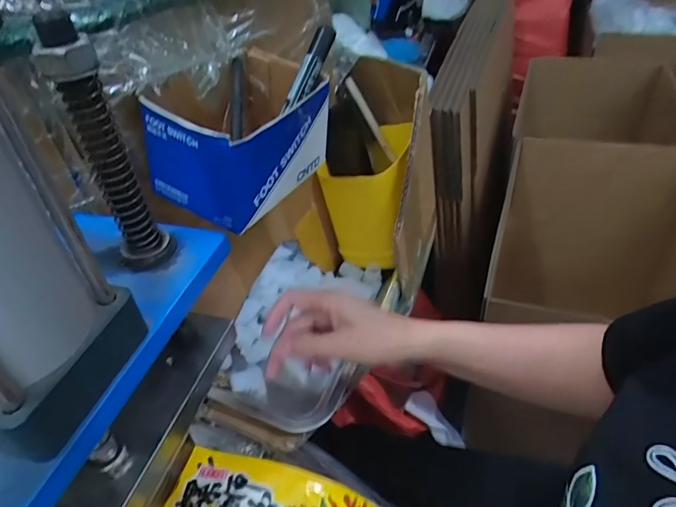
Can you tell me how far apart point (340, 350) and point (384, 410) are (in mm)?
598

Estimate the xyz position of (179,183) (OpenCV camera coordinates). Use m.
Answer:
(-0.109, -0.048, 0.316)

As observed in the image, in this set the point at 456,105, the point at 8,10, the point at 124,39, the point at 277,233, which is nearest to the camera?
the point at 8,10

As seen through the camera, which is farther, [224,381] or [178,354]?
[224,381]

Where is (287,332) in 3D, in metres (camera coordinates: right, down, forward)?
(-0.045, 0.070, 0.412)

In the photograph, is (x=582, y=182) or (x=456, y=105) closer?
(x=582, y=182)

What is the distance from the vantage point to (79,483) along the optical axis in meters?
0.261

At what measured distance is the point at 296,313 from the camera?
1.345 ft

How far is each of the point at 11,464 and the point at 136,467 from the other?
94mm

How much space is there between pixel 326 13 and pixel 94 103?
360mm

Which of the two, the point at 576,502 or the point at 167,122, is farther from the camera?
the point at 167,122

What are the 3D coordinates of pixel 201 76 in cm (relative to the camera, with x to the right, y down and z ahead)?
(-10.1, -13.1, 34.2)

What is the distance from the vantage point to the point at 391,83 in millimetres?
567

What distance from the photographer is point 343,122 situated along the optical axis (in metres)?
0.580

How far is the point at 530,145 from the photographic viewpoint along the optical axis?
110.7cm

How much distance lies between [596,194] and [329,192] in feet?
2.940

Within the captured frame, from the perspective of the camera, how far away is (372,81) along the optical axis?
0.587m

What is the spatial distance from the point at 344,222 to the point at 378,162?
120 mm

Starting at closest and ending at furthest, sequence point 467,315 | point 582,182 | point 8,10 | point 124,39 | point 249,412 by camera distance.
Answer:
point 8,10, point 124,39, point 249,412, point 582,182, point 467,315

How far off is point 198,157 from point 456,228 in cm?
79.9

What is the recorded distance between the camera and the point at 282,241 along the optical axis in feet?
1.606

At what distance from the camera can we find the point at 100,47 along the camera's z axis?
281 mm

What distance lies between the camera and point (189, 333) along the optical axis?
341 mm
